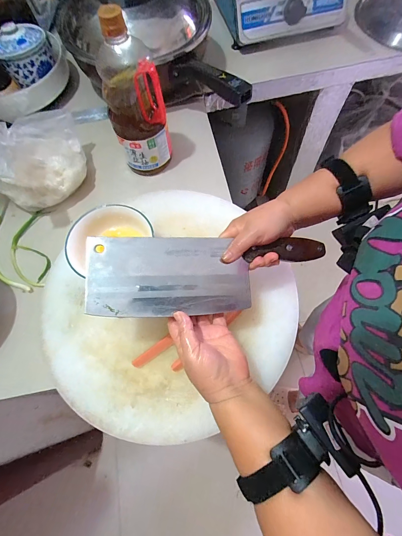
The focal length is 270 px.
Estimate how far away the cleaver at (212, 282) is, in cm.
34.1
